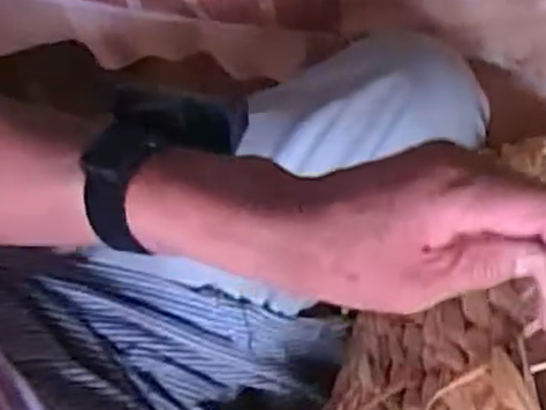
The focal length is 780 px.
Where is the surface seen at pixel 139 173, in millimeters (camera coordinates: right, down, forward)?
(-60, -15, 372)

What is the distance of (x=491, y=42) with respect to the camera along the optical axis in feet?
2.060

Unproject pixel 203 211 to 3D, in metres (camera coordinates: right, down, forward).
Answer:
(-0.031, 0.002, 0.368)

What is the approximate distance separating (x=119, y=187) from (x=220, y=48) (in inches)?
15.85

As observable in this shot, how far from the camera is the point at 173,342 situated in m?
0.515

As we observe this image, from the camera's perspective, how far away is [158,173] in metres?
0.373

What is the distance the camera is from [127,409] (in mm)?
478

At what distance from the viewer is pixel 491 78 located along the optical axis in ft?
2.196

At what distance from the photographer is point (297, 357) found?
60.8 centimetres

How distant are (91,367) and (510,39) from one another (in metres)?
0.403

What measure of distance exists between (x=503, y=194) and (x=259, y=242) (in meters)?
0.114

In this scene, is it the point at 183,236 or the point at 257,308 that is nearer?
the point at 183,236

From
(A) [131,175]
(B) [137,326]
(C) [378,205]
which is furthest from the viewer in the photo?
(B) [137,326]

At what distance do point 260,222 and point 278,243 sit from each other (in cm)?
1.3

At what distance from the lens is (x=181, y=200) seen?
14.57 inches

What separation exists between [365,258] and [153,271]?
0.220 metres

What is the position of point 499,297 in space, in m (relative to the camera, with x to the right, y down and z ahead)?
(0.125, 0.051, 0.424)

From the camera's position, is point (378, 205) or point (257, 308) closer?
point (378, 205)

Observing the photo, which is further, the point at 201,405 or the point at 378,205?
the point at 201,405

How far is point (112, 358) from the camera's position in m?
0.495

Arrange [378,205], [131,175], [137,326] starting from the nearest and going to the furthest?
1. [378,205]
2. [131,175]
3. [137,326]

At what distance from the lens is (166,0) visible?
69.0 centimetres

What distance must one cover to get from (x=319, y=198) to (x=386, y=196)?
0.039 meters
